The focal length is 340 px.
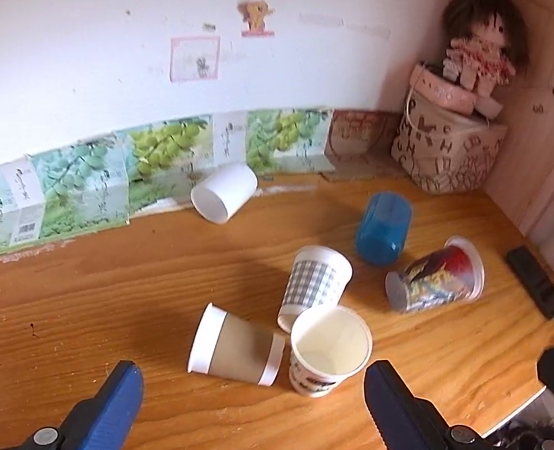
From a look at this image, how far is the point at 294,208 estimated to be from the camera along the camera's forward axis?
21.27 inches

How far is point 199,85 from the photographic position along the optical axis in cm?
49.2

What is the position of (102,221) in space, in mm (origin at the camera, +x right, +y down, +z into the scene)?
(-267, -13, 481)

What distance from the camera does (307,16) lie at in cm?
46.4

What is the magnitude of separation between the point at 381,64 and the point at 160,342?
22.72 inches

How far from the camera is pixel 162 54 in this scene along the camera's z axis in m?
0.43

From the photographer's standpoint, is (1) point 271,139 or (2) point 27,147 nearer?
(2) point 27,147

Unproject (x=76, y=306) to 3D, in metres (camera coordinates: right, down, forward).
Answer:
(-0.252, 0.096, 0.368)

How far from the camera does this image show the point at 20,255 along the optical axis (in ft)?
1.37

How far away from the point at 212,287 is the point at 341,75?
1.369ft

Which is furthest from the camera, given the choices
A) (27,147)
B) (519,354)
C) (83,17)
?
(27,147)

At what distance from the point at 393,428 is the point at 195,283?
1.182 ft

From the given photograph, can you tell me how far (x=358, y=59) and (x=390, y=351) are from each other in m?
0.47

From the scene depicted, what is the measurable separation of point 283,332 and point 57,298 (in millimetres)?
295

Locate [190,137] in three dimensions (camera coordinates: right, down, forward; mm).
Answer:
(-141, -148, 545)

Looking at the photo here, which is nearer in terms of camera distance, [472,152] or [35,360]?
[35,360]

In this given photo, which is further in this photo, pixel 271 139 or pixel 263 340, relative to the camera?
pixel 271 139

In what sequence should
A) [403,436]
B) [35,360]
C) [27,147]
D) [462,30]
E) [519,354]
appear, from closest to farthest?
[403,436]
[35,360]
[519,354]
[27,147]
[462,30]

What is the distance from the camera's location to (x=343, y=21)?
0.48 m

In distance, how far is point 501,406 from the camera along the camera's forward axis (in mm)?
322

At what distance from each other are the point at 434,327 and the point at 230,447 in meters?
0.29

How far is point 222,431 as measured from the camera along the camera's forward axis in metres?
0.29

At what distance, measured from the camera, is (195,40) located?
0.44 meters
